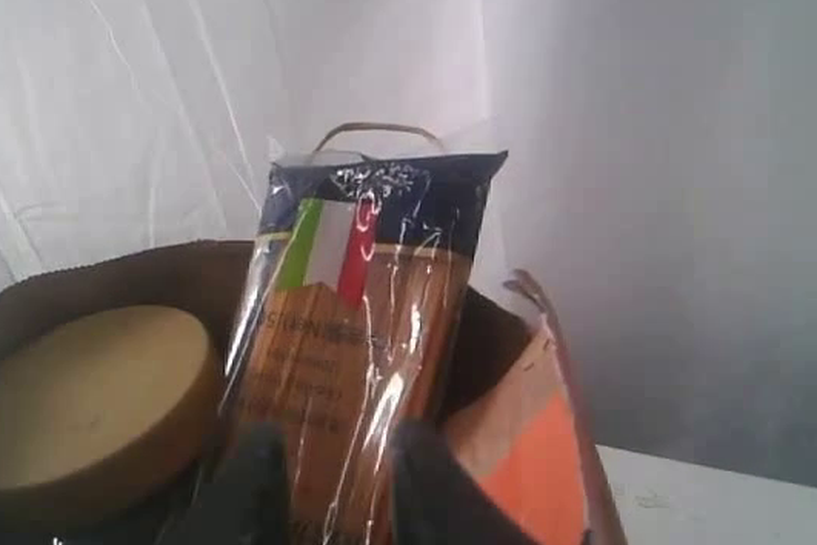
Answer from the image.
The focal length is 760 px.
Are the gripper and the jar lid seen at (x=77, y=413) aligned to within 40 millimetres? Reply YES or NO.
NO.
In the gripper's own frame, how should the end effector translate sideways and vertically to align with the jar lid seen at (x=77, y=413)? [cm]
To line the gripper up with the jar lid seen at (x=77, y=413) in its own frame, it should move 8.0 centimetres left and 5.3 centimetres down.
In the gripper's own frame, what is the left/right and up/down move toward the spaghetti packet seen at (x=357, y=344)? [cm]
The gripper should go 1.1 centimetres right and 3.0 centimetres down.
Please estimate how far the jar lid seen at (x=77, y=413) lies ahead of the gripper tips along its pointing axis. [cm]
It's 11.6 centimetres.
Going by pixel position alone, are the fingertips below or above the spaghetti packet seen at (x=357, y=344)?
The fingertips appear below the spaghetti packet seen at (x=357, y=344) in the picture.
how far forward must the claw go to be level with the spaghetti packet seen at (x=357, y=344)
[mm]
Estimated 119 millimetres.
